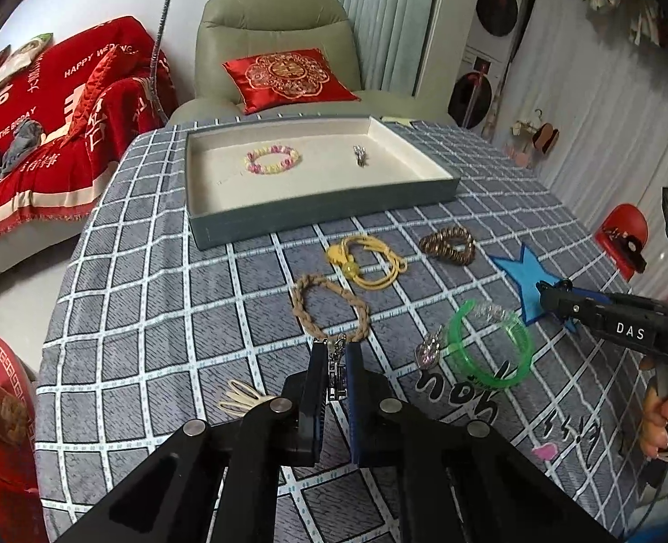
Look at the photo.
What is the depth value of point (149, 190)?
26.7 centimeters
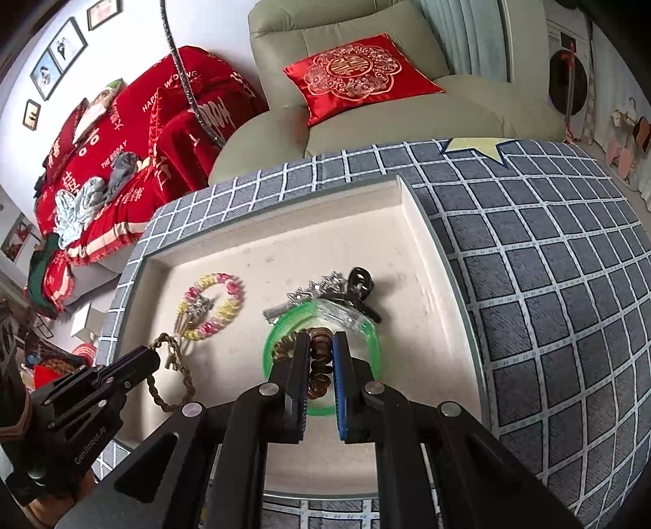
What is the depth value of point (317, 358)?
12.1 centimeters
